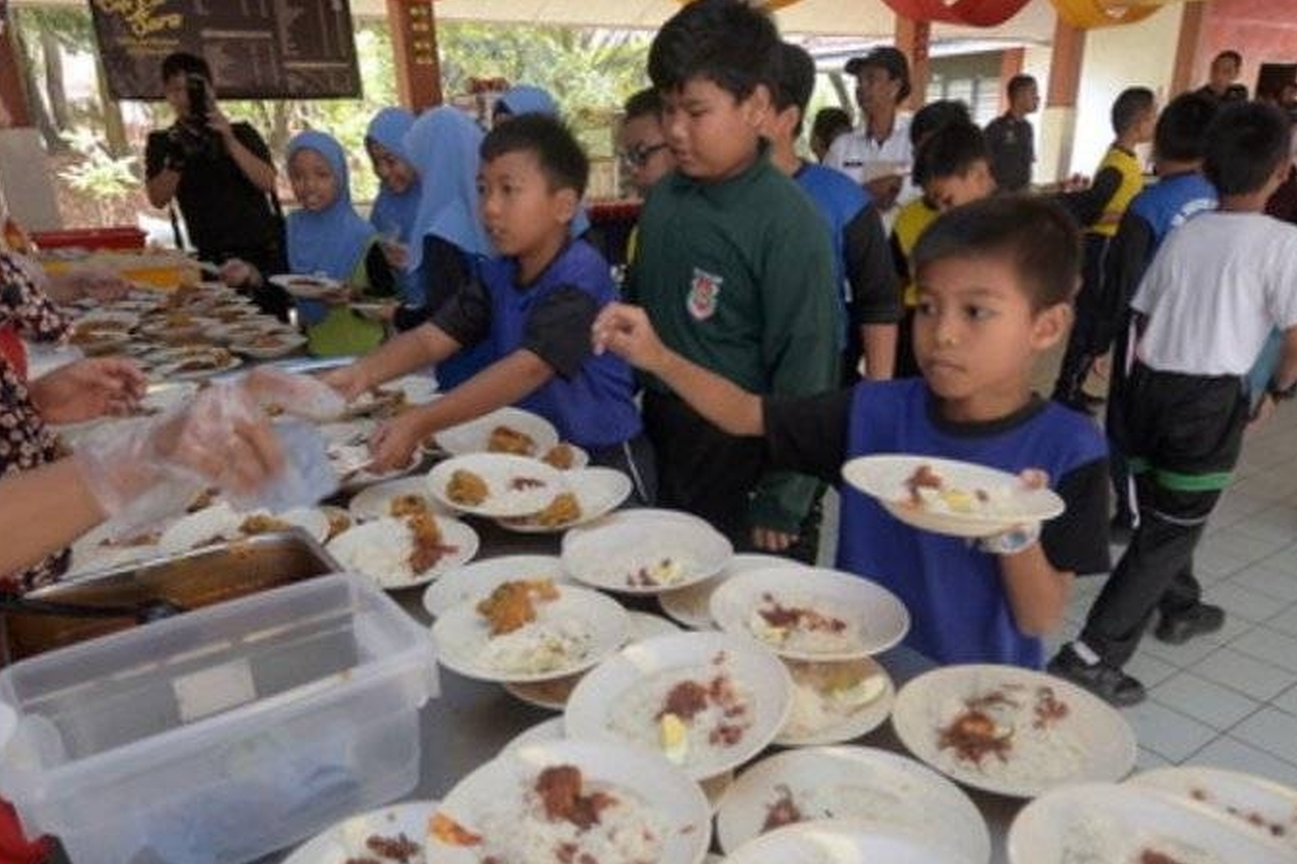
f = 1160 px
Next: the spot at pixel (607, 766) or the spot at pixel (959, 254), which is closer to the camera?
The spot at pixel (607, 766) is in front.

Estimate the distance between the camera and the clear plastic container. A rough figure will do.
88 cm or so.

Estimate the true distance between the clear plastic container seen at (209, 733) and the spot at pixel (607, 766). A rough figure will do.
I get 32 cm.

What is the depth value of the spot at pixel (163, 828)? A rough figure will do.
About 90 cm.

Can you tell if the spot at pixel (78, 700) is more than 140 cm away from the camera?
No.

